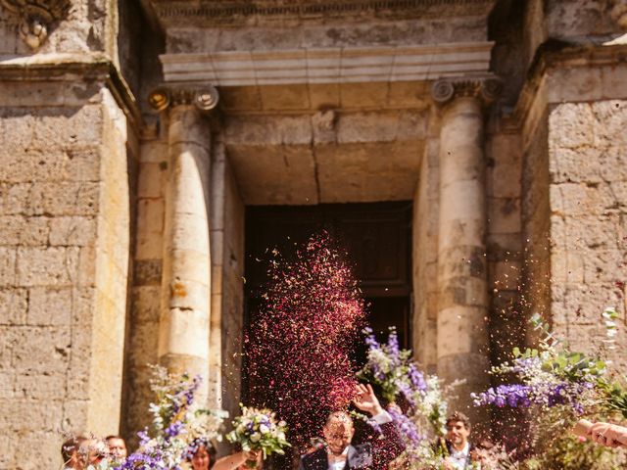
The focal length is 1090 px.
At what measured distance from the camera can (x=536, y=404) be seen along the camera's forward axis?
19.1 ft

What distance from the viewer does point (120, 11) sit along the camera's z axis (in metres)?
8.20

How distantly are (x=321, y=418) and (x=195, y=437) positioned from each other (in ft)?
3.53

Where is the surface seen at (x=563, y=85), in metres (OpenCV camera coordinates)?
(1.71, -1.02, 7.46)

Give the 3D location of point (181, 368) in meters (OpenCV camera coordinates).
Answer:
(-0.92, 0.94, 7.68)

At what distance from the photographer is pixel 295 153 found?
28.1ft

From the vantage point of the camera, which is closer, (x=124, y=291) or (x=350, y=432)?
(x=350, y=432)

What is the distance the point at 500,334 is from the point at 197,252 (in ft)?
7.44

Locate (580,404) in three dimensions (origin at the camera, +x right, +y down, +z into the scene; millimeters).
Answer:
(1163, 740, 4766)

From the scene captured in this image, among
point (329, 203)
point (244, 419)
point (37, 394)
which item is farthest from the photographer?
point (329, 203)

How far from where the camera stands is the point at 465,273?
25.3ft

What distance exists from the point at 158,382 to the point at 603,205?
10.7ft

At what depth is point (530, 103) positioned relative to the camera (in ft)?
26.1

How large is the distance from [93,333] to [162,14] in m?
2.57

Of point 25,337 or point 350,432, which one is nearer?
point 350,432

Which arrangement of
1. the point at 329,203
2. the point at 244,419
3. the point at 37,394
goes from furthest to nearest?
1. the point at 329,203
2. the point at 37,394
3. the point at 244,419

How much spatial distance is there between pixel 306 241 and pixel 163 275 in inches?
61.7

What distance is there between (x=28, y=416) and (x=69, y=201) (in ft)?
4.90

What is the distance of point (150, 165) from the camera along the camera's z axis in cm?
848

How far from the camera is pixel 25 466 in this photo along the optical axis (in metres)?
7.04

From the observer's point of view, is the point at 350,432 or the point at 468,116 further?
the point at 468,116

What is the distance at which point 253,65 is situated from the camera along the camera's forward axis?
818 cm

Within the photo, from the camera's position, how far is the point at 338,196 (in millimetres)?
9242
